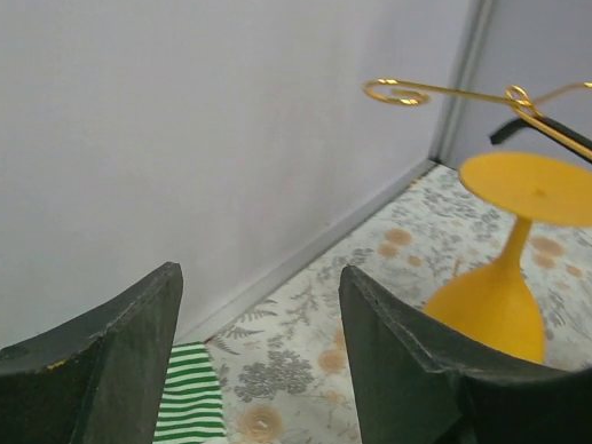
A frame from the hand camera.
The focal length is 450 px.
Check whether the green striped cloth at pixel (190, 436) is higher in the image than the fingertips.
no

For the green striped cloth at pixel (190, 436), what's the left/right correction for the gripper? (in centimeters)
6.4 left

